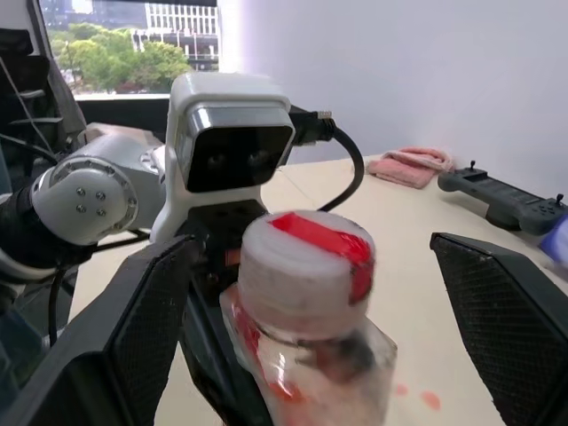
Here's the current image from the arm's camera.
### I want to know how far the surface at column 474, row 217 is from the surface at column 191, row 103.
A. 163.1 inches
B. 88.8 inches
C. 26.4 inches
D. 48.4 inches
C.

### Depth reading at the surface at column 439, row 398?
A. 13.1 inches
B. 19.0 inches
C. 27.3 inches
A.

### How far away does the surface at column 196, row 300 sit from the point where this was shot?
A. 5.3 inches
B. 8.1 inches
A.

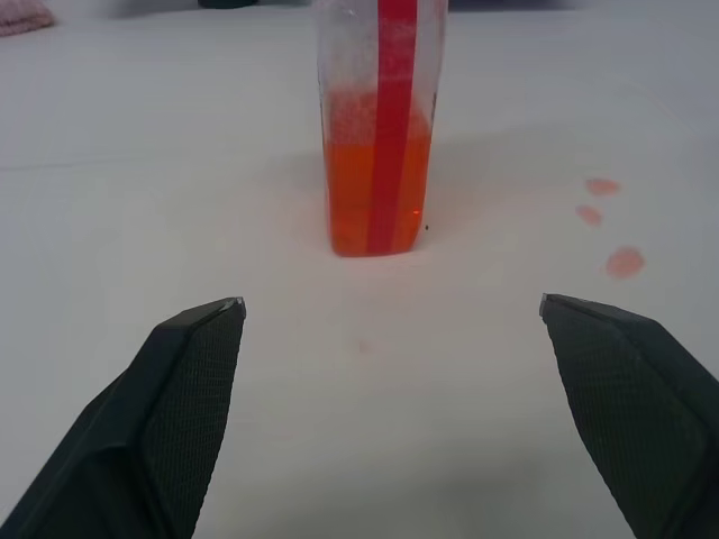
### I want to know how far the bottle seen at column 376, row 125 is from the surface at column 595, row 337.
A. 8.2 inches
B. 14.8 inches
C. 4.6 inches
C.

### Depth reading at the bottle seen at column 376, row 125?
A. 3.1 inches
B. 1.5 inches
C. 6.6 inches
C.

### How far away does the surface at column 355, row 45 sit from the point where this was shot?
A. 5.9 inches
B. 8.7 inches
C. 4.0 inches
A.

